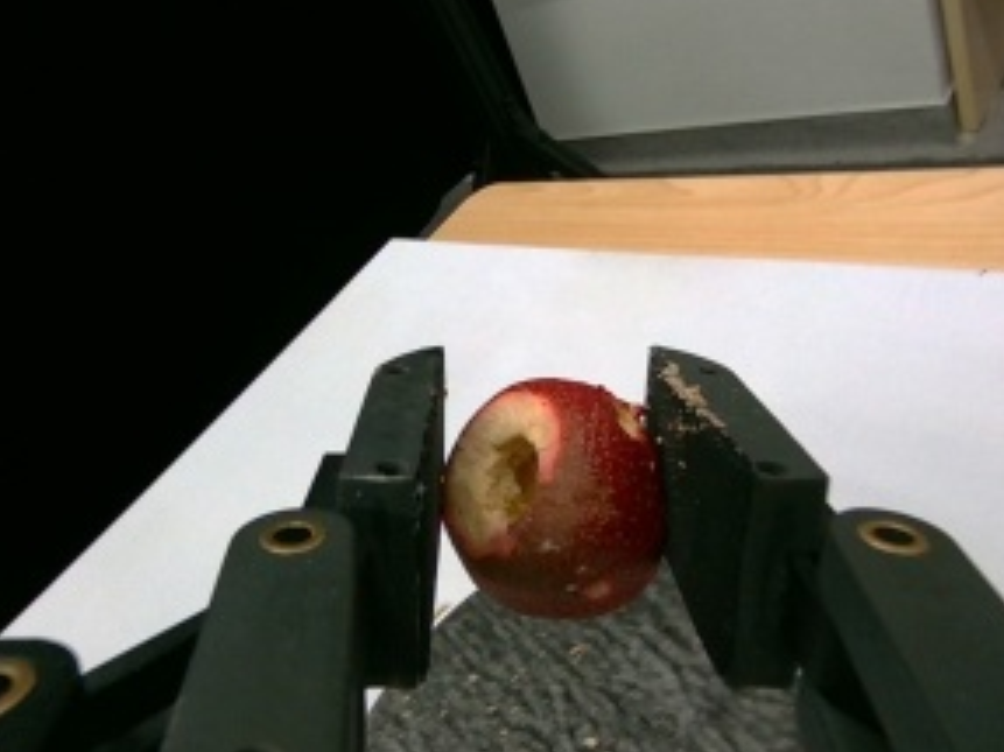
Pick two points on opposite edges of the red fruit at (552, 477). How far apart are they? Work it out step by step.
True size ≈ 2.7 cm
Endpoints: (552, 379), (552, 617)
Apparent size = 617 - 379 = 238 px
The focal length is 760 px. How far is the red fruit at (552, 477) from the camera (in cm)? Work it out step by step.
Distance from the camera = focal length · true size / apparent size = 760 · 2.7 / 238 = 8.6 cm
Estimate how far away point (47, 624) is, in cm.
43.9
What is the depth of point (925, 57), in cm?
124.2
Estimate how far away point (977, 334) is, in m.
0.28
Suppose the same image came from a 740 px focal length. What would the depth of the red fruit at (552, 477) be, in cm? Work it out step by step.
Distance from the camera = focal length · true size / apparent size = 740 · 2.7 / 238 = 8.4 cm
